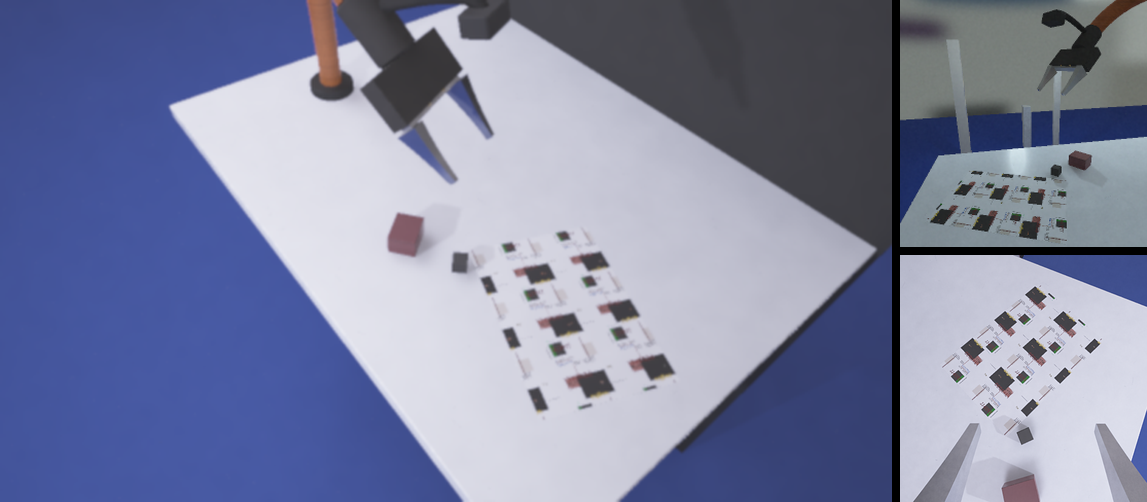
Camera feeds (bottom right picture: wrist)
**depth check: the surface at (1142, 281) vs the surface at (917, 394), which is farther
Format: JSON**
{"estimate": "surface at (1142, 281)"}

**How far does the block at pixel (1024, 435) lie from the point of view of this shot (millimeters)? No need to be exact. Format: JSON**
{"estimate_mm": 367}

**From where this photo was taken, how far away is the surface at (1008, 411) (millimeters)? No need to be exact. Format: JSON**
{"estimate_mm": 404}

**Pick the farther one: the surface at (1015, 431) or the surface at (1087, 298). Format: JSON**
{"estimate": "surface at (1087, 298)"}

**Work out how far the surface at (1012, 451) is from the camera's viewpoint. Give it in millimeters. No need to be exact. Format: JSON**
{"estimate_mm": 385}

